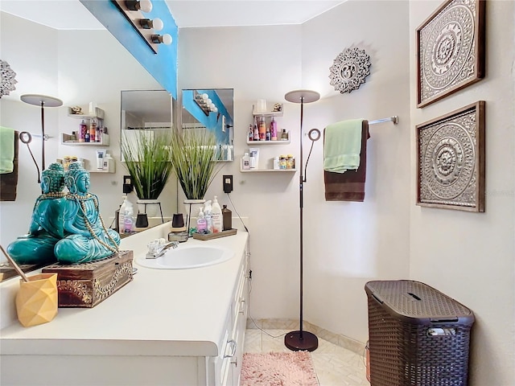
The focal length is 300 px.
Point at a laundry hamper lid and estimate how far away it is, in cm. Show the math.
Location: (418, 302)
Endpoints: (364, 287), (473, 318)
Span in the image = √((473 - 364)² + (318 - 287)²) = 113 px
Physical span ≈ 47.1 cm
Distance = focal length · physical span / span in the image = 300 · 47.1 / 113 = 125.0 cm
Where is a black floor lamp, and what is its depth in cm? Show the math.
Location: (301, 336)
Endpoints: (301, 348), (303, 90)
Span in the image = √((303 - 301)² + (348 - 90)²) = 258 px
Physical span ≈ 169.4 cm
Distance = focal length · physical span / span in the image = 300 · 169.4 / 258 = 197.0 cm
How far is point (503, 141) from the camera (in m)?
1.073
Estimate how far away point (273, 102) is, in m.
2.173
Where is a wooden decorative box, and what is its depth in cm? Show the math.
Location: (92, 280)
Endpoints: (57, 290), (132, 267)
Span in the image = √((132 - 57)² + (290 - 267)²) = 78 px
Physical span ≈ 22.7 cm
Distance = focal length · physical span / span in the image = 300 · 22.7 / 78 = 87.3 cm
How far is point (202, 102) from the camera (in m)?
2.183
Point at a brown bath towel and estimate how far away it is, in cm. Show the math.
Location: (349, 178)
Endpoints: (338, 200), (368, 121)
Span in the image = √((368 - 338)² + (200 - 121)²) = 85 px
Physical span ≈ 51.7 cm
Distance = focal length · physical span / span in the image = 300 · 51.7 / 85 = 182.5 cm
